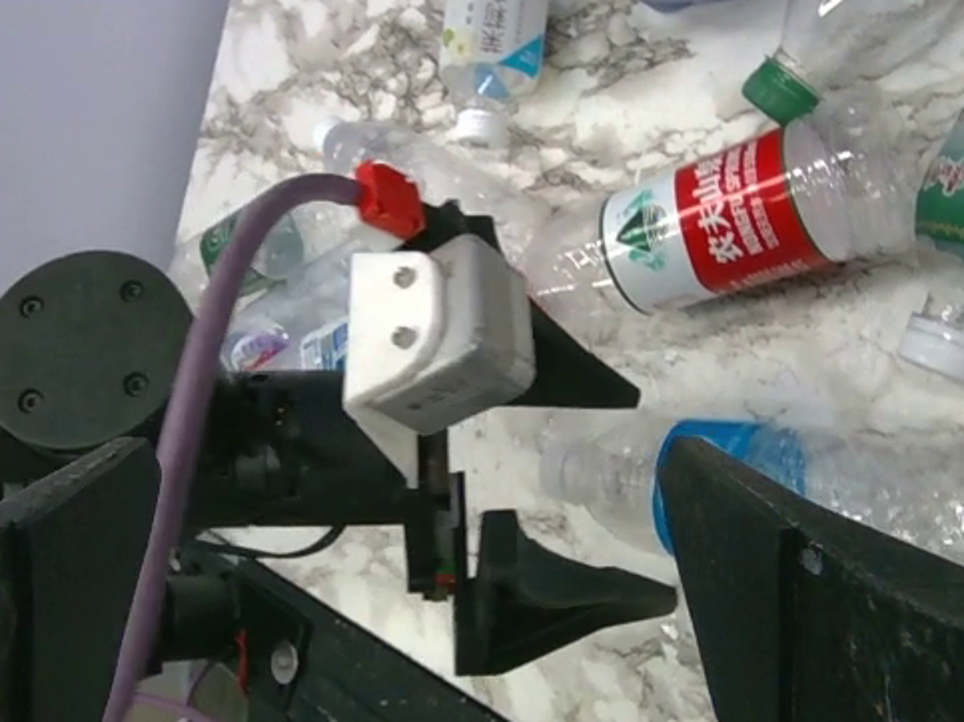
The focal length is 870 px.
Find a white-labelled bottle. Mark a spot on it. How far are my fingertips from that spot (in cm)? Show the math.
Where the fingertips would meet: pixel (403, 451), depth ≈ 14.9 cm
White-labelled bottle: pixel (781, 208), depth ≈ 34.8 cm
Forward = object depth - fingertip depth = 34.8 - 14.9 = 19.9 cm
Right of the fingertips ≈ 14.3 cm
Down from the fingertips ≈ -7.3 cm
Total distance = √(forward² + right² + down²) = √(19.9² + 14.3² + (-7.3)²) = 25.6 cm
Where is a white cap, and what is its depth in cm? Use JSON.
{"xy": [939, 348], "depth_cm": 31.0}
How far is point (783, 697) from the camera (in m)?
0.099
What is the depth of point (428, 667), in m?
0.527
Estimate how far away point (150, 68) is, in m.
0.860
